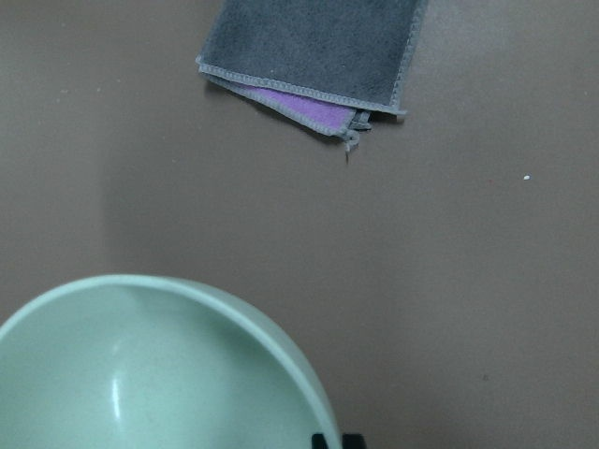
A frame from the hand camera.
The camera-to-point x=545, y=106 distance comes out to 25.5 cm.
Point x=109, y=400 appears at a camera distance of 20.1 cm.
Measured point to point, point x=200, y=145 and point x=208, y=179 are 2.4 cm apart.
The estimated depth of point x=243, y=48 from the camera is 28.1 cm.
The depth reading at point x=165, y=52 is 30.2 cm.
